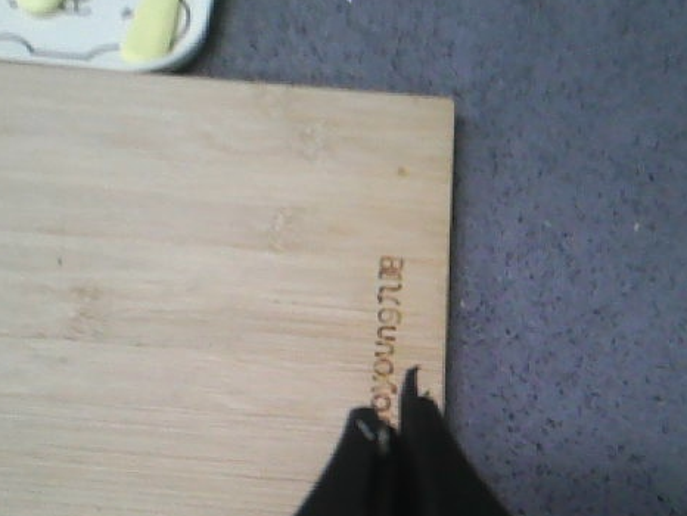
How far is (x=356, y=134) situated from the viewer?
0.331 metres

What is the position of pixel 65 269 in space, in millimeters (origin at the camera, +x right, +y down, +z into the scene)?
(-113, 5, 304)

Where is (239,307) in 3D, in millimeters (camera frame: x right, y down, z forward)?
(-42, 20, 294)

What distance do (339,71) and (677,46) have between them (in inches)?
6.99

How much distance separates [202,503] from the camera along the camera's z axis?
0.261m

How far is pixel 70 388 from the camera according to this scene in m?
0.281

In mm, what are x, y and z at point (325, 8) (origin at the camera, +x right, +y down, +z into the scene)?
(-10, -133, 388)

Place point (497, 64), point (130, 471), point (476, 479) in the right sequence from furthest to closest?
point (497, 64)
point (130, 471)
point (476, 479)

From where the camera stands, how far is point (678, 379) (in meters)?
0.294

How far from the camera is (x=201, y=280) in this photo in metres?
0.300

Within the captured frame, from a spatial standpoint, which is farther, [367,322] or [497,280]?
[497,280]

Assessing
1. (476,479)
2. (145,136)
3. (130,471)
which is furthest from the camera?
(145,136)

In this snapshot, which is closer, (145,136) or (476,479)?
(476,479)

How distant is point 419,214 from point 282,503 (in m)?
0.130

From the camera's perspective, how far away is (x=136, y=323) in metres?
0.293

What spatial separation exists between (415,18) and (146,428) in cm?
24.6

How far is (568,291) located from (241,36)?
21.0cm

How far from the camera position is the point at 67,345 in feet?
0.948

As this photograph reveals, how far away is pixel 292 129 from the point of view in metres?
0.333

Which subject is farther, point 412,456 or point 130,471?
point 130,471

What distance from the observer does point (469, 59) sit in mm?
372

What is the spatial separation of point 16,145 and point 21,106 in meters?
0.021
